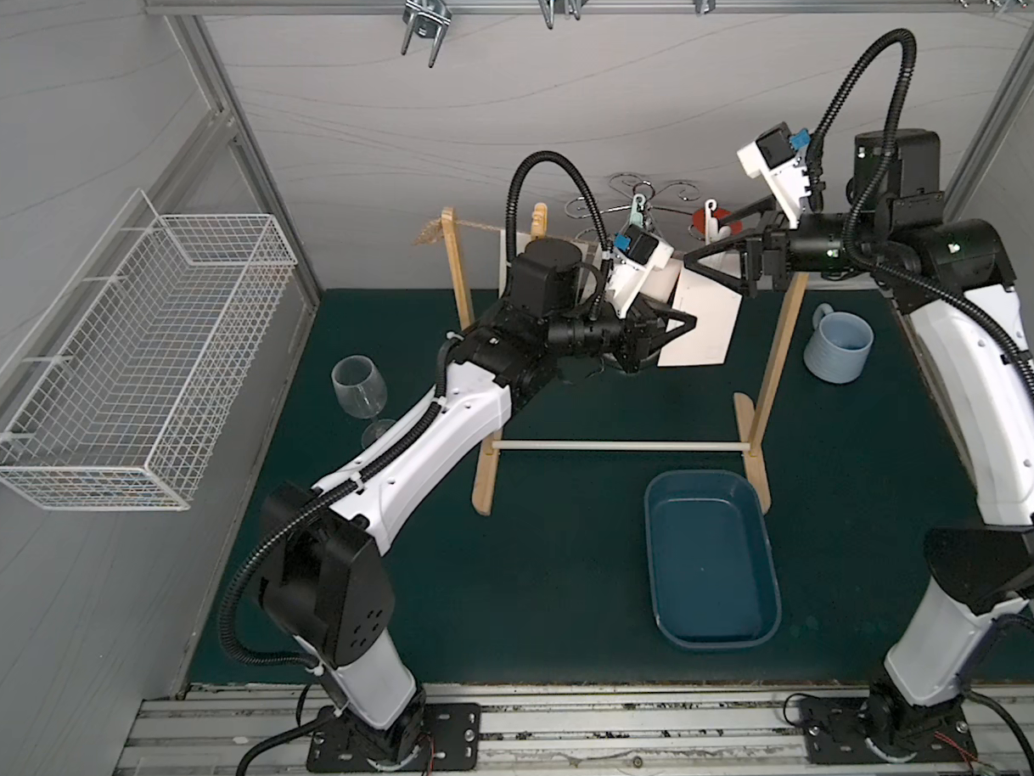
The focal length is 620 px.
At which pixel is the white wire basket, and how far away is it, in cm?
(136, 397), 69.0 cm
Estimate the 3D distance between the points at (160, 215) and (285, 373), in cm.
43.7
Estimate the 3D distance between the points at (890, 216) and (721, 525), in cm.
54.6
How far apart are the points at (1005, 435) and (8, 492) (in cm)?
85.2
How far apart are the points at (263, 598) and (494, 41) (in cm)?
75.6
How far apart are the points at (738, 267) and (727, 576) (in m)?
0.491
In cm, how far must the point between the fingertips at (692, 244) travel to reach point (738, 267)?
8.7
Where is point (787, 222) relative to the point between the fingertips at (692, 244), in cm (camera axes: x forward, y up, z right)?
-7.8, 0.8, 7.7
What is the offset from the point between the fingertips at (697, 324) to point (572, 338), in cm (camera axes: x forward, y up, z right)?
-7.0, -1.7, -14.3
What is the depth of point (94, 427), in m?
0.660
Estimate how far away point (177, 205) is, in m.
0.797
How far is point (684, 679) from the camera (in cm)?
79.5
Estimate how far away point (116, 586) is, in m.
0.713
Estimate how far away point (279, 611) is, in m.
0.469
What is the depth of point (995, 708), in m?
0.704
